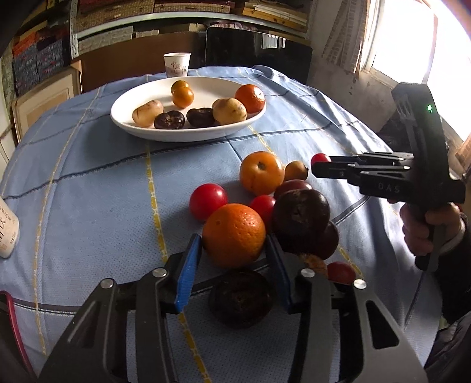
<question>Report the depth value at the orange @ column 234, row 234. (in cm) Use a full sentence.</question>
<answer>The orange @ column 234, row 234 sits 10.8 centimetres from the camera.</answer>
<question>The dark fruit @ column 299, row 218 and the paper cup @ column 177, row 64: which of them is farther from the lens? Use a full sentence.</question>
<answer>Of the dark fruit @ column 299, row 218 and the paper cup @ column 177, row 64, the camera is farther from the paper cup.</answer>
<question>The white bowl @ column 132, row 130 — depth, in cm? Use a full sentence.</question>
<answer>The estimated depth of the white bowl @ column 132, row 130 from the camera is 18.0 centimetres.</answer>
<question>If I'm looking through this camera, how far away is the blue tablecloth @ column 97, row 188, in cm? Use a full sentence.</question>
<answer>Relative to the camera, the blue tablecloth @ column 97, row 188 sits at a depth of 16.2 centimetres.</answer>
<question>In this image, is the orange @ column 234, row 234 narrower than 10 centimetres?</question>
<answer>Yes.</answer>
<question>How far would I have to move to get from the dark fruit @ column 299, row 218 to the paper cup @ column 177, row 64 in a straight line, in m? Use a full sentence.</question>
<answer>The Euclidean distance from the dark fruit @ column 299, row 218 to the paper cup @ column 177, row 64 measures 0.453 metres.</answer>
